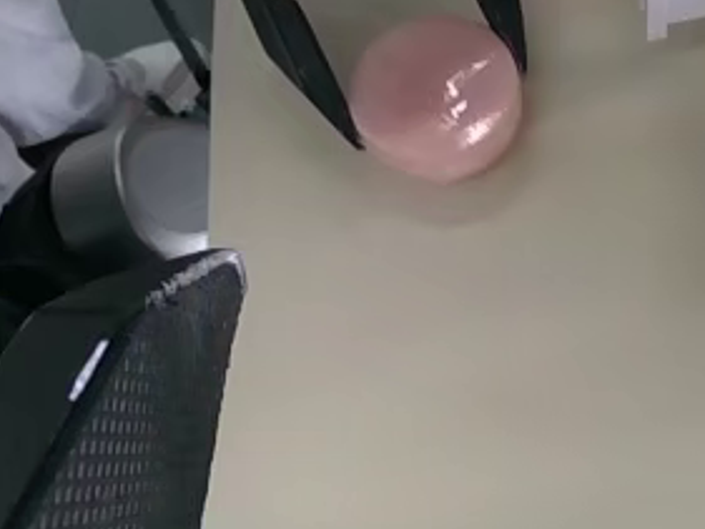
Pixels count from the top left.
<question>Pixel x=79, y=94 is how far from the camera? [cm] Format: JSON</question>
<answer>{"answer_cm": 110.0}</answer>
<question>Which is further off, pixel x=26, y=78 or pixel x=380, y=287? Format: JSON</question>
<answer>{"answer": "pixel x=26, y=78"}</answer>
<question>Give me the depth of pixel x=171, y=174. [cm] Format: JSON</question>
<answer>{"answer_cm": 49.3}</answer>
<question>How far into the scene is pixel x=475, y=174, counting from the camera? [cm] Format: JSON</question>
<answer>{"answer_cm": 30.6}</answer>
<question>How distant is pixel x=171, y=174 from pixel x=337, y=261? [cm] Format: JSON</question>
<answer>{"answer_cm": 20.9}</answer>
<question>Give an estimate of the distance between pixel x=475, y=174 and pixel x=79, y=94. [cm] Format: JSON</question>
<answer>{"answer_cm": 87.4}</answer>
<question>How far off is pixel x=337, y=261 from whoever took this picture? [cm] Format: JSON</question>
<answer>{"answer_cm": 30.7}</answer>
